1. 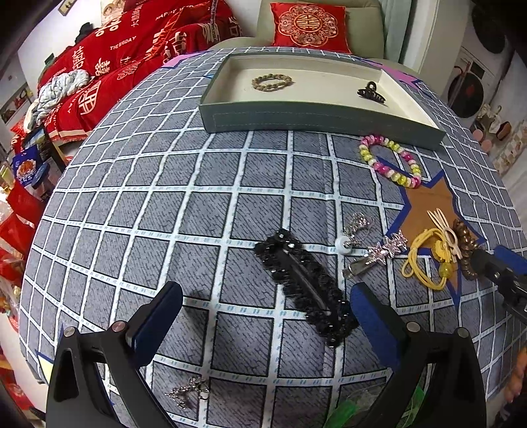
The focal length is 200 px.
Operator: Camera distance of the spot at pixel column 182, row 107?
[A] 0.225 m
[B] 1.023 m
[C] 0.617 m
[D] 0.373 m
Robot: A
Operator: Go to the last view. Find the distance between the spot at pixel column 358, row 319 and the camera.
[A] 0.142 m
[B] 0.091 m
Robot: B
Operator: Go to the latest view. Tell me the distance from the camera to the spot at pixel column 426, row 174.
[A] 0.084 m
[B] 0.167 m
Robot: B
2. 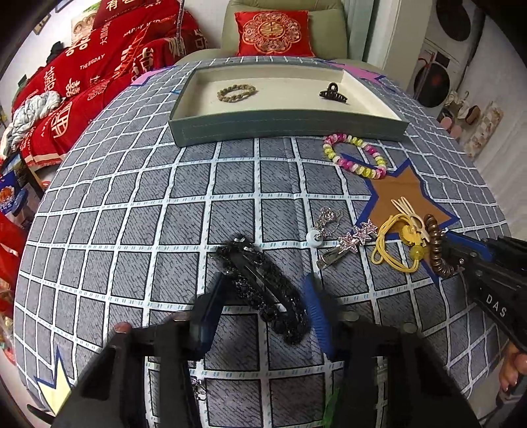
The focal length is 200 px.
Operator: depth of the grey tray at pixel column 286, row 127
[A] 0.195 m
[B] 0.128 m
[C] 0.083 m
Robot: A
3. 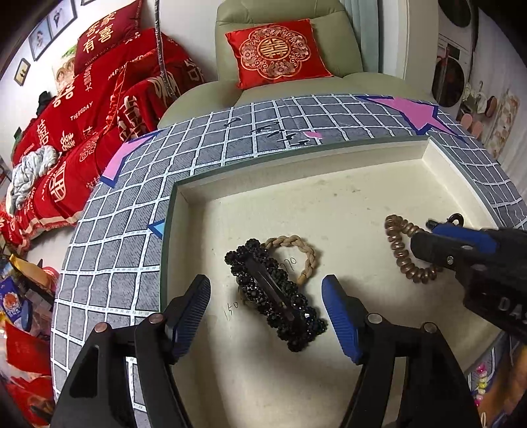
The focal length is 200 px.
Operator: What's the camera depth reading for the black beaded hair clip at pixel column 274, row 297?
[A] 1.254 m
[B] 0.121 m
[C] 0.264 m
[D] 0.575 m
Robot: B
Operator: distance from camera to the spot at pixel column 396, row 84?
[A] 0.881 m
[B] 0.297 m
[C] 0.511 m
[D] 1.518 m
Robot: C
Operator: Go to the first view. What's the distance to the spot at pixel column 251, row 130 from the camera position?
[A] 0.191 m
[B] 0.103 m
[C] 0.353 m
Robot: A
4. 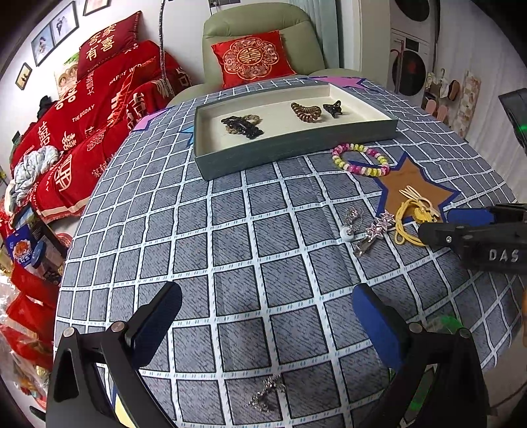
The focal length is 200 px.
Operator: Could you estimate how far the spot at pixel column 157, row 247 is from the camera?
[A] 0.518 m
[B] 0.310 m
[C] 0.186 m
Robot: C
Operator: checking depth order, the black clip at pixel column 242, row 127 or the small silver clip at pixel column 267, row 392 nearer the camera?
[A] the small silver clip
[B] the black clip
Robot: A
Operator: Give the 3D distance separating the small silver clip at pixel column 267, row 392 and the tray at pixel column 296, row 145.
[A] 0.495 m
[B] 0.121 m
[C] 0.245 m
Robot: C
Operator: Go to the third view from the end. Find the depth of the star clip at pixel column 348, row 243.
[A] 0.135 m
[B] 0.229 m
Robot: A
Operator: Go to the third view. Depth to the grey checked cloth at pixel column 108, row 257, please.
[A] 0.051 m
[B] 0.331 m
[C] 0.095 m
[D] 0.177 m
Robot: D
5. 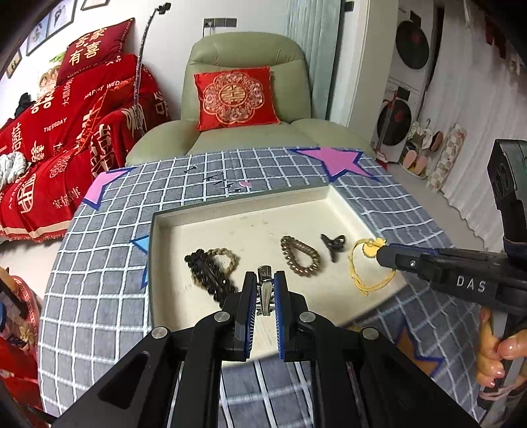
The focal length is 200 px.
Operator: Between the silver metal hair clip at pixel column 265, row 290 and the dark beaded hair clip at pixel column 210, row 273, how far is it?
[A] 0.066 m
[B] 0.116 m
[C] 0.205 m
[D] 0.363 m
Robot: B
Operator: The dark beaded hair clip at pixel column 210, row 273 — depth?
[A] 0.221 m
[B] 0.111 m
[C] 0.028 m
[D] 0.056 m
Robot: A
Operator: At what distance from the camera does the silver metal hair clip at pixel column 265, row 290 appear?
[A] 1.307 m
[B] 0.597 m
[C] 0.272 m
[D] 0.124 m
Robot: D
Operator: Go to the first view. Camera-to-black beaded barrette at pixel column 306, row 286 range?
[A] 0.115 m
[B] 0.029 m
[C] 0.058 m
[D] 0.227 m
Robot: A
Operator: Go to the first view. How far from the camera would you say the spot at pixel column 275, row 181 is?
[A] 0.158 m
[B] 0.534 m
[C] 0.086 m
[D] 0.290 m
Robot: A
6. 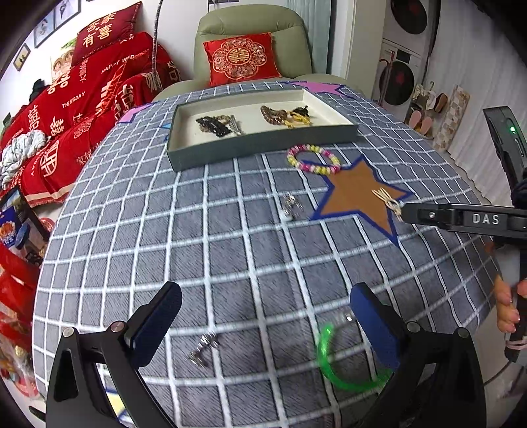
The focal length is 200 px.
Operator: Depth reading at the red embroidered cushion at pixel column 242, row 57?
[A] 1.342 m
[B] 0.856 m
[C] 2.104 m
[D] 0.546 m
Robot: B
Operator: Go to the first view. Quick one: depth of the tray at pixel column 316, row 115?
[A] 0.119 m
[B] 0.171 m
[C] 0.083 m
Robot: B
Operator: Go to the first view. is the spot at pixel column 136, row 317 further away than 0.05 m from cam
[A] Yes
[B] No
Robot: A
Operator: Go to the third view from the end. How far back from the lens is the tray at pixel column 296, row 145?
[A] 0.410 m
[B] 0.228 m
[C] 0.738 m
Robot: B
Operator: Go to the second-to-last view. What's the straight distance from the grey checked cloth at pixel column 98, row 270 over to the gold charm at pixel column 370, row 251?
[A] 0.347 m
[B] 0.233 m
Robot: A
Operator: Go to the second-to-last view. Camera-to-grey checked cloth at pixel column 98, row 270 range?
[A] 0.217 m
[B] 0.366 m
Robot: A
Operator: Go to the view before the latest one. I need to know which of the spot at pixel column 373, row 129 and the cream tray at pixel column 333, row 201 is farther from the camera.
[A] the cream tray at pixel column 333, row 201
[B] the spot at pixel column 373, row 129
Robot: B
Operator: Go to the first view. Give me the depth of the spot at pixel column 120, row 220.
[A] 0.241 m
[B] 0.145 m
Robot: B
